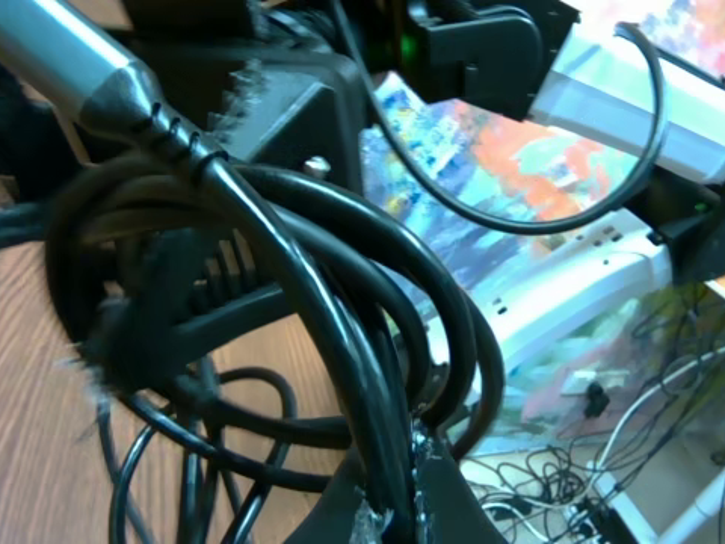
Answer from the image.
> If I'm looking through this camera, how far away is point (618, 171)?
Options: 104.7 centimetres | 65.0 centimetres | 168.6 centimetres | 40.3 centimetres
104.7 centimetres
> Work out how far point (580, 204) is from the camera's viewpoint.
Options: 72.2 centimetres | 107.5 centimetres
107.5 centimetres
> Which is further into the scene, point (204, 302) or point (585, 195)?
Options: point (585, 195) | point (204, 302)
point (585, 195)
> Tell me the distance from the viewpoint to point (719, 307).
Options: 120.7 centimetres | 60.1 centimetres | 29.9 centimetres | 14.9 centimetres
120.7 centimetres
> Need depth of point (9, 383) from the camera.
Options: 98.9 centimetres | 69.5 centimetres | 48.9 centimetres
48.9 centimetres
> Say how far point (585, 195) is from point (719, 307).
Options: 126.8 centimetres | 53.5 centimetres | 82.3 centimetres | 195.2 centimetres
53.5 centimetres
> What's the z-distance of point (200, 286) from the camera?
Options: 15.6 centimetres | 5.5 centimetres | 7.7 centimetres | 11.0 centimetres
11.0 centimetres
